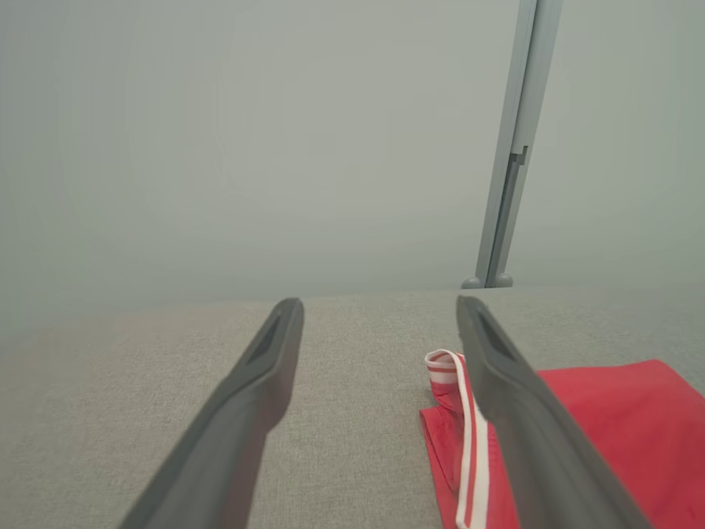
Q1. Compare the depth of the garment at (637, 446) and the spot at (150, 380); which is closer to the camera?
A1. the garment at (637, 446)

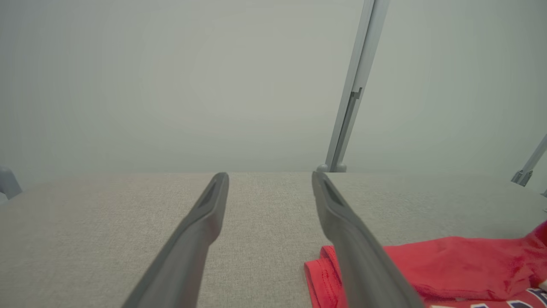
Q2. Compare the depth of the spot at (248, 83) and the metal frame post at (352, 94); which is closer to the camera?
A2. the spot at (248, 83)

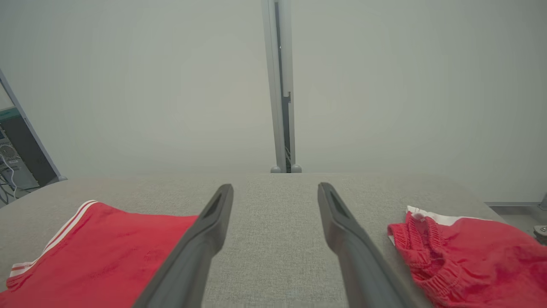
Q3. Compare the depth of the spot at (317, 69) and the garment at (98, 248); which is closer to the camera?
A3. the garment at (98, 248)

